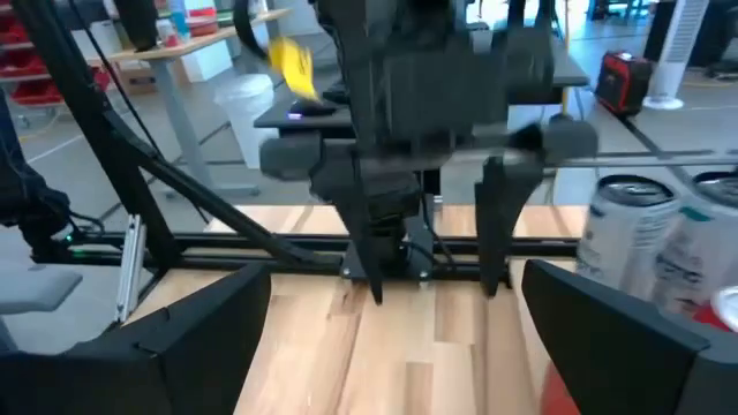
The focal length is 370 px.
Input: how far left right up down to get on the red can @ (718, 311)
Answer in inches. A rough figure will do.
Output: 8 in to the right, 3 in down.
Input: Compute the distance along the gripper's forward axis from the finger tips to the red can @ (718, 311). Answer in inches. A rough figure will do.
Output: 4 in.
